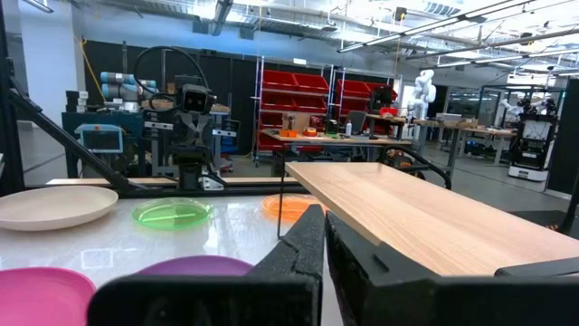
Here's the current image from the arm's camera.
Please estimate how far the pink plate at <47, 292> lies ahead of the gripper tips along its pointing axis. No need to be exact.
16 centimeters.
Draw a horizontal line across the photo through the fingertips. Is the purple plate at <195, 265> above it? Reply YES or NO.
NO.
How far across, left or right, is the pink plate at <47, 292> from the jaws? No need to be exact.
29 centimeters to the left.
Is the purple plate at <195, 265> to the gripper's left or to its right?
Left.
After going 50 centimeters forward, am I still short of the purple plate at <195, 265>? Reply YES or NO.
NO.
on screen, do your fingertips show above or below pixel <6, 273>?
Above.
